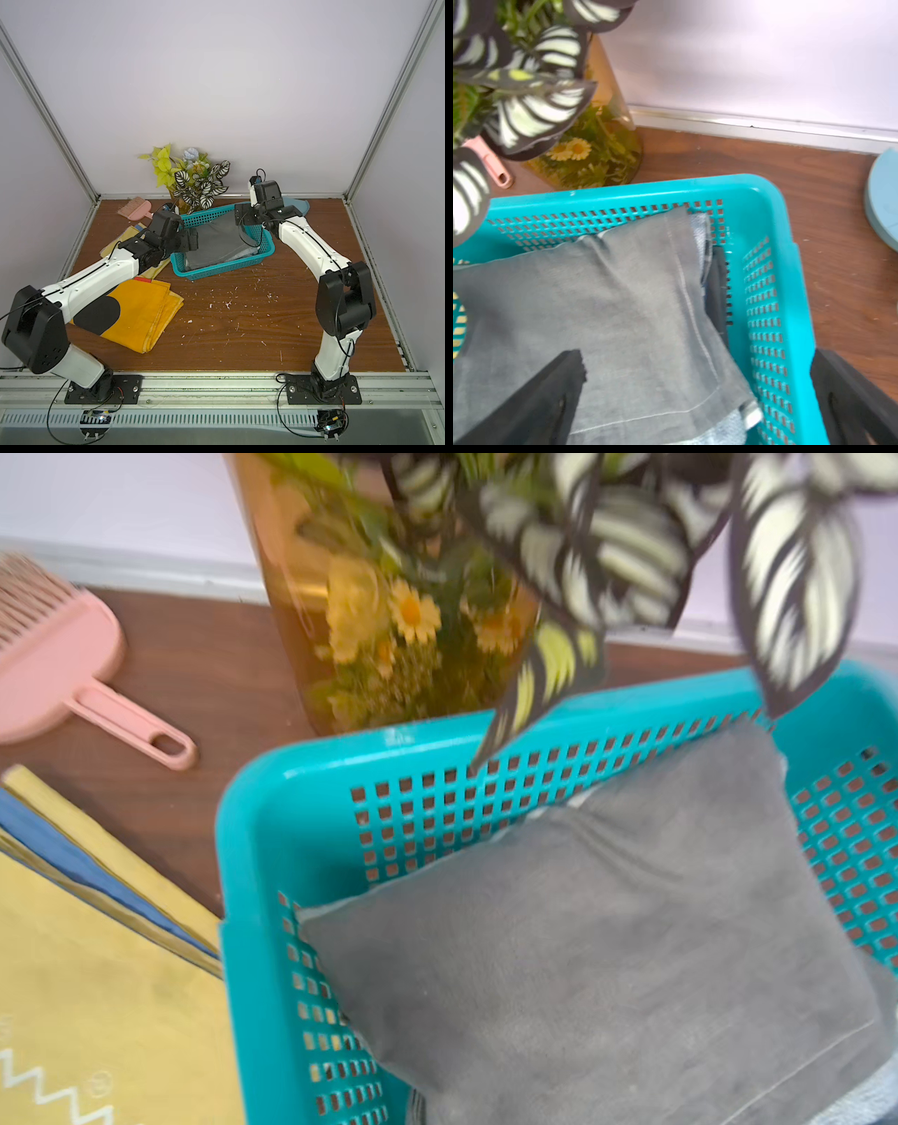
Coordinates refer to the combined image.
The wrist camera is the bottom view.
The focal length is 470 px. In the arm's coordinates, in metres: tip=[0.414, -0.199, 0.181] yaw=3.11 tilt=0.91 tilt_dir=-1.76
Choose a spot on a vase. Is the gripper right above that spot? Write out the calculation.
Vase: at (320, 605)
Going straight down, the gripper lands at: (431, 1101)
Error right in the image: about -0.064 m
Error up in the image: about 0.200 m
Image right, in the arm's axes = (cos(yaw), sin(yaw)) = (cos(3.11), sin(3.11)) = (-1.000, 0.032)
Image up, in the arm's axes = (-sin(yaw), cos(yaw)) = (-0.032, -1.000)
Move = error right * image right + error up * image up = -0.064 * (-1.000, 0.032) + 0.200 * (-0.032, -1.000) = (0.058, -0.202) m
Goal = tip + move = (0.414, -0.199) + (0.058, -0.202) = (0.472, -0.401) m
Length of the move = sqrt(0.058^2 + (-0.202)^2) = 0.210 m
Lined up (within 0.02 m)? 0.210 >= 0.02, so no
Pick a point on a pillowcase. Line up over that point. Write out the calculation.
Pillowcase: at (596, 988)
Going straight down, the gripper lands at: (431, 1101)
Error right in the image: about 0.072 m
Error up in the image: about 0.041 m
Image right, in the arm's axes = (cos(yaw), sin(yaw)) = (cos(3.11), sin(3.11)) = (-1.000, 0.032)
Image up, in the arm's axes = (-sin(yaw), cos(yaw)) = (-0.032, -1.000)
Move = error right * image right + error up * image up = 0.072 * (-1.000, 0.032) + 0.041 * (-0.032, -1.000) = (-0.073, -0.039) m
Goal = tip + move = (0.414, -0.199) + (-0.073, -0.039) = (0.341, -0.238) m
Length of the move = sqrt((-0.073)^2 + (-0.039)^2) = 0.083 m
Lined up before the move (within 0.02 m)? 0.083 >= 0.02, so no
